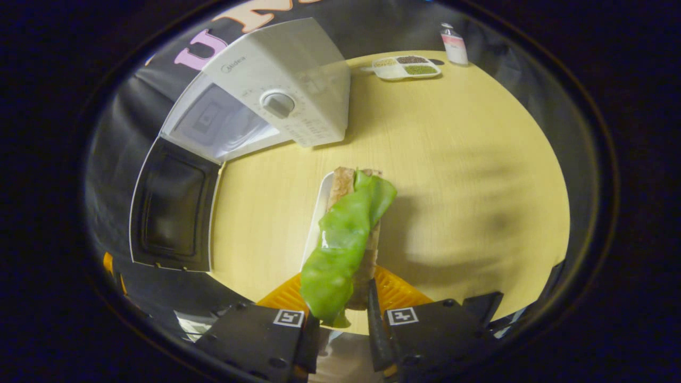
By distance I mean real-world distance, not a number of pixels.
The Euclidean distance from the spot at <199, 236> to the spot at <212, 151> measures 279 millimeters.
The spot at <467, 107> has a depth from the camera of 196 millimeters.
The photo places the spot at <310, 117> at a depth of 207 millimeters.
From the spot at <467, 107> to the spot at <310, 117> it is 270 millimeters.
